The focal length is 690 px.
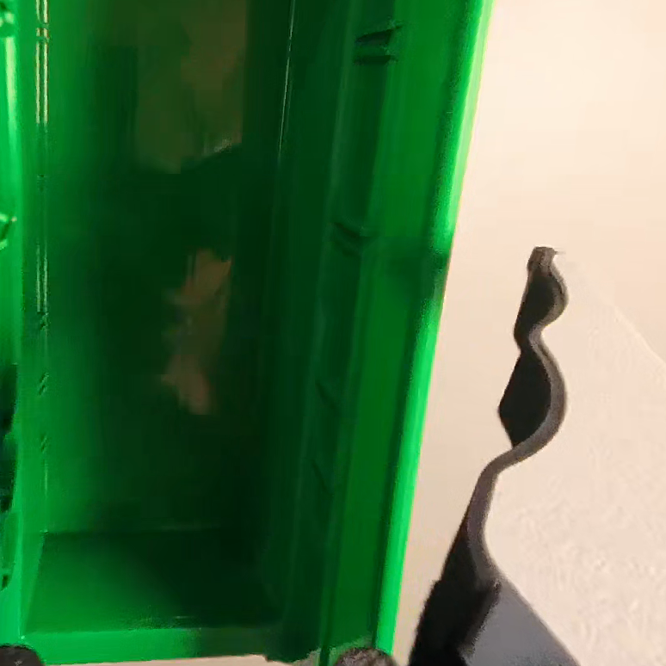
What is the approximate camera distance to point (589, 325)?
0.12 meters

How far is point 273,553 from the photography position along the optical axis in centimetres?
22.7

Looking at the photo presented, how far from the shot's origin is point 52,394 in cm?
21.1

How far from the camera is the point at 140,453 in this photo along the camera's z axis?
0.23 meters

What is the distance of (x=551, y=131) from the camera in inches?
11.35

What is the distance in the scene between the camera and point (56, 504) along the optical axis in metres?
0.22

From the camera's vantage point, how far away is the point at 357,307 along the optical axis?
17.3 centimetres

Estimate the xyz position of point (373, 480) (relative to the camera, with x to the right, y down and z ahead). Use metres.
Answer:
(0.007, 0.034, 0.169)

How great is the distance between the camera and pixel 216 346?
0.734ft

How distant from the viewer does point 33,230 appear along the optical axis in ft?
0.57
